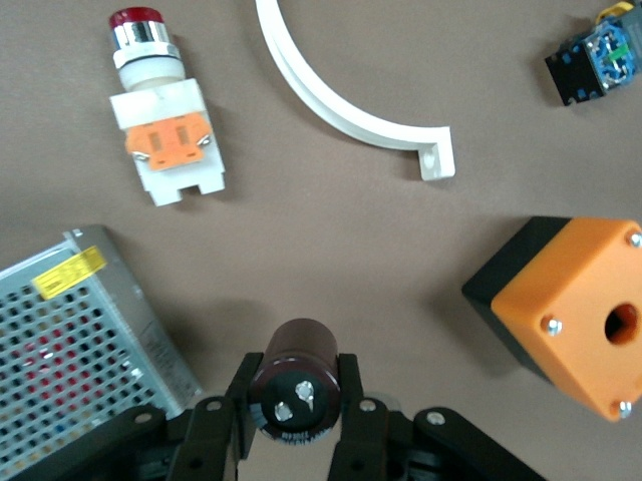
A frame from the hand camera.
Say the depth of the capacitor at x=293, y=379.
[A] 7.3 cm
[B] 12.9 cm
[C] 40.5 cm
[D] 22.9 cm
[B] 12.9 cm
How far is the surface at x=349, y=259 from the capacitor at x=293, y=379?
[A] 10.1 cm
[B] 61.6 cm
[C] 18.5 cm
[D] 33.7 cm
[A] 10.1 cm
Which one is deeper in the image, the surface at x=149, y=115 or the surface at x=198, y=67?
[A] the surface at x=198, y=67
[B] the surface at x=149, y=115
[A] the surface at x=198, y=67
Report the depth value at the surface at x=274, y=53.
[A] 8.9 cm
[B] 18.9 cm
[B] 18.9 cm
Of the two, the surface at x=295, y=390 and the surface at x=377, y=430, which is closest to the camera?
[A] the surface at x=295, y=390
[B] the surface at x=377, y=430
[B] the surface at x=377, y=430
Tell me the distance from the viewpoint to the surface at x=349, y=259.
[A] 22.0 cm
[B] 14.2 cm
[A] 22.0 cm
